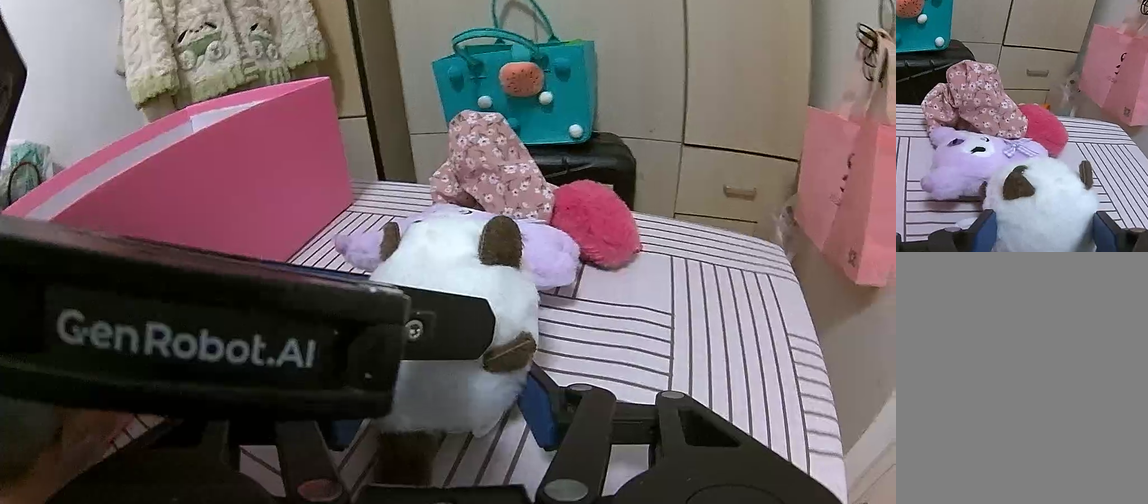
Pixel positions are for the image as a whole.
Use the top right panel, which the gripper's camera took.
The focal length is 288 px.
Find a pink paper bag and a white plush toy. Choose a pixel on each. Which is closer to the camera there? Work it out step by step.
Pink paper bag: at (1124, 74), depth ~ 80.7 cm
White plush toy: at (1043, 216), depth ~ 14.1 cm
Depths: 14.1 < 80.7
Closer to the camera: white plush toy
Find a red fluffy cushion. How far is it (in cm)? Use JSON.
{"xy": [1045, 128], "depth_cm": 26.7}
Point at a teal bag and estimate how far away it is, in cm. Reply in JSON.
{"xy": [901, 16], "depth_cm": 59.3}
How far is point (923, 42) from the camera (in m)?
0.69
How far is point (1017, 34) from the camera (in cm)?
98.7
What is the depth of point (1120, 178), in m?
0.29
